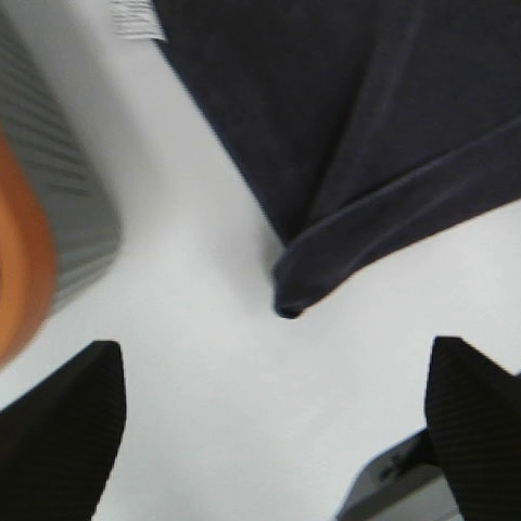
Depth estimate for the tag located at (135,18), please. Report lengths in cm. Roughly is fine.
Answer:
The camera is 35 cm from the tag located at (135,18).
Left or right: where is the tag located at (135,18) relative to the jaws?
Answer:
Left!
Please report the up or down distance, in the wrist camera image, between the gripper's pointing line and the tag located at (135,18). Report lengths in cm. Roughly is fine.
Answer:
Target offset 8 cm up.
